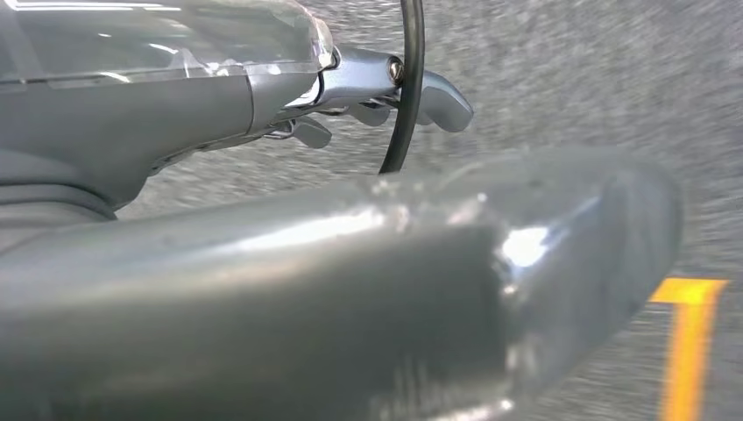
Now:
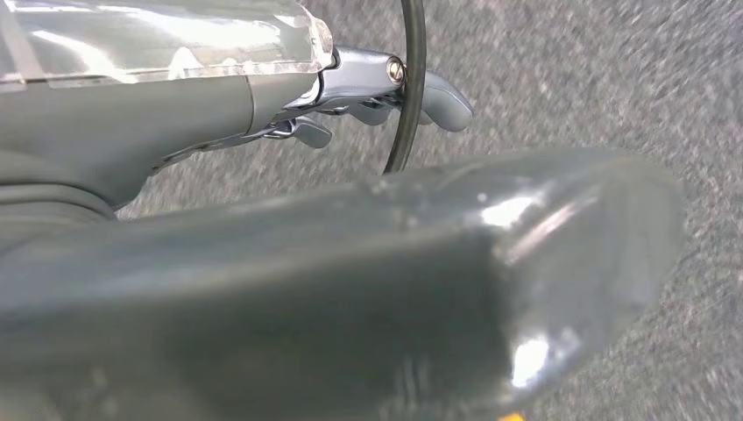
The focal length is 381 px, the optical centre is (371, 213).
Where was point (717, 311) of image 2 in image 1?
out of view
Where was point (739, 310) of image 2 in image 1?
out of view
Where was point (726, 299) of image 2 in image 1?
out of view
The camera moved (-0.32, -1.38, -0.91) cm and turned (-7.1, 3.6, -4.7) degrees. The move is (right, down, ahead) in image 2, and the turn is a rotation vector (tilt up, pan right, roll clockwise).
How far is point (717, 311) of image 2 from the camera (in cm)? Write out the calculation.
Match in image 1: out of view, so can't triangulate
Estimated depth ~ 73.8 cm
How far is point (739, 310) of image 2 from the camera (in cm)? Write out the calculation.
Match in image 1: out of view, so can't triangulate
Estimated depth ~ 73.5 cm
